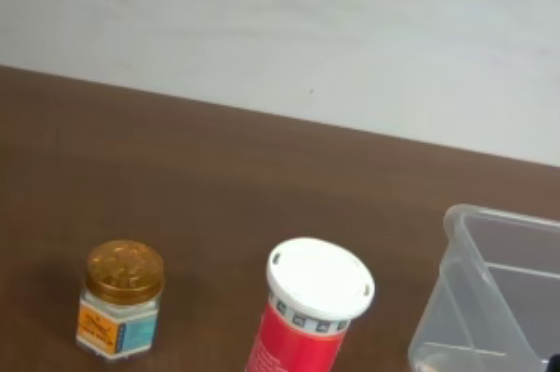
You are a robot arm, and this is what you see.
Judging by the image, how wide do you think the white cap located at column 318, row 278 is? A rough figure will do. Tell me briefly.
About 3 centimetres.
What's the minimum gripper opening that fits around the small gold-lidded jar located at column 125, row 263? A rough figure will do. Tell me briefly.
That'd be about 4 centimetres.
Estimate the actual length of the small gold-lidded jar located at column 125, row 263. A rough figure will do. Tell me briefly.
It comes to about 6 centimetres.
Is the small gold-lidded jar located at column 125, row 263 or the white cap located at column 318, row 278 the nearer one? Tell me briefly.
The white cap is closer to the camera.
